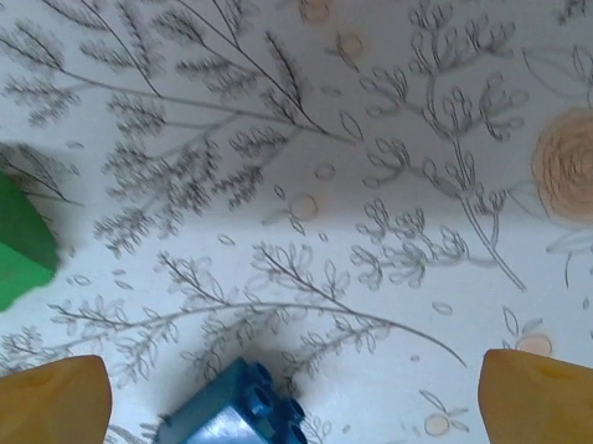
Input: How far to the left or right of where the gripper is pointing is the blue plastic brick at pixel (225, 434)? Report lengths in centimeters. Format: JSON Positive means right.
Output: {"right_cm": -1.9}
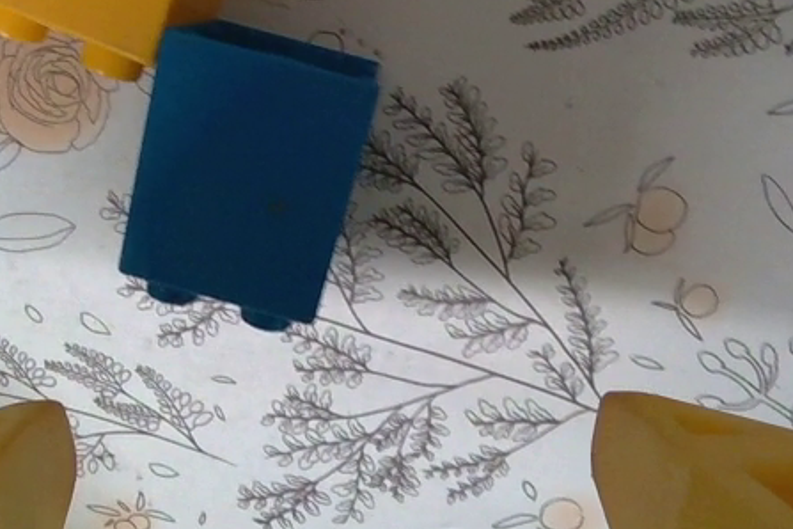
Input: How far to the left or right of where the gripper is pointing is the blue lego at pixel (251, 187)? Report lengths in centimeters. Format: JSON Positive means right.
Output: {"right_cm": -1.2}
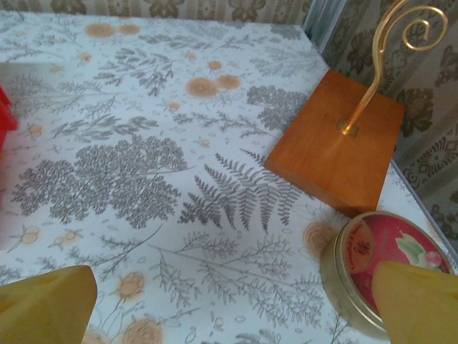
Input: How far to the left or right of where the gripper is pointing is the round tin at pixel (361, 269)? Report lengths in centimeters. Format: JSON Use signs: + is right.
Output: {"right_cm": 10.0}
